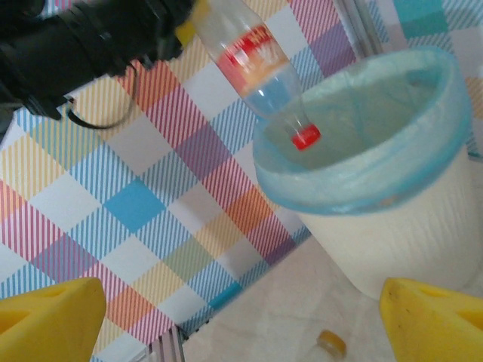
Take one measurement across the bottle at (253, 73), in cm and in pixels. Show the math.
Physical span ≈ 5.8 cm
Edges: (234, 87), (283, 52)
Span in pixels = √((283 − 234)² + (87 − 52)²) = 60 px
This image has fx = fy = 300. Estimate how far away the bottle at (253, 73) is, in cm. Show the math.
Distance = focal length × physical span ÷ span in pixels = 300 × 5.8 ÷ 60 = 29.0 cm
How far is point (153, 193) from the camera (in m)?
0.59
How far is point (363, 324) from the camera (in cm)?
46.3
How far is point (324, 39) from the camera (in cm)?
61.6
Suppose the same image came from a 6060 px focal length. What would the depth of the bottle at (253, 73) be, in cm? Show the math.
Distance = focal length × physical span ÷ span in pixels = 6060 × 5.8 ÷ 60 = 585.8 cm
